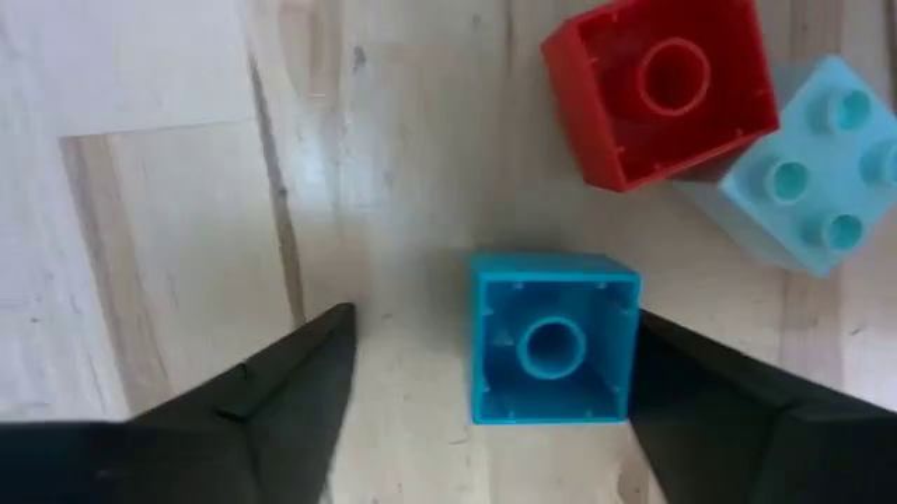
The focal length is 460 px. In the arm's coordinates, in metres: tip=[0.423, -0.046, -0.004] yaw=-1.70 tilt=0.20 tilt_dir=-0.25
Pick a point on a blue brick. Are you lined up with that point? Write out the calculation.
Blue brick: at (550, 340)
Spot straight below the gripper: (491, 327)
Offset right in the picture ≈ 0.010 m
Offset up in the picture ≈ 0.003 m
Picture right, in the arm's axes = (cos(yaw), sin(yaw)) = (cos(-1.70), sin(-1.70)) = (-0.129, -0.992)
Picture up, in the arm's axes = (-sin(yaw), cos(yaw)) = (0.992, -0.129)
Move = offset right × picture right + offset up × picture up = 0.010 × (-0.129, -0.992) + 0.003 × (0.992, -0.129) = (0.002, -0.010) m
Target = tip + move = (0.423, -0.046) + (0.002, -0.010) = (0.425, -0.056) m
Distance to move = √(0.002² + (-0.010)²) = 0.010 m
Lined up (within 0.02 m)? 0.010 < 0.02, so yes
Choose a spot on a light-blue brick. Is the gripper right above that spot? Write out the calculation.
Light-blue brick: at (802, 168)
Spot straight below the gripper: (491, 327)
Offset right in the picture ≈ 0.057 m
Offset up in the picture ≈ 0.038 m
Picture right, in the arm's axes = (cos(yaw), sin(yaw)) = (cos(-1.70), sin(-1.70)) = (-0.129, -0.992)
Picture up, in the arm's axes = (-sin(yaw), cos(yaw)) = (0.992, -0.129)
Move = offset right × picture right + offset up × picture up = 0.057 × (-0.129, -0.992) + 0.038 × (0.992, -0.129) = (0.030, -0.061) m
Target = tip + move = (0.423, -0.046) + (0.030, -0.061) = (0.453, -0.107) m
Distance to move = √(0.030² + (-0.061)²) = 0.068 m
Lined up (within 0.02 m)? 0.068 ≥ 0.02, so no
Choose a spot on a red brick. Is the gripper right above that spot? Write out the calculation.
Red brick: at (659, 87)
Spot straight below the gripper: (491, 327)
Offset right in the picture ≈ 0.028 m
Offset up in the picture ≈ 0.053 m
Picture right, in the arm's axes = (cos(yaw), sin(yaw)) = (cos(-1.70), sin(-1.70)) = (-0.129, -0.992)
Picture up, in the arm's axes = (-sin(yaw), cos(yaw)) = (0.992, -0.129)
Move = offset right × picture right + offset up × picture up = 0.028 × (-0.129, -0.992) + 0.053 × (0.992, -0.129) = (0.049, -0.035) m
Target = tip + move = (0.423, -0.046) + (0.049, -0.035) = (0.472, -0.081) m
Distance to move = √(0.049² + (-0.035)²) = 0.060 m
Lined up (within 0.02 m)? 0.060 ≥ 0.02, so no
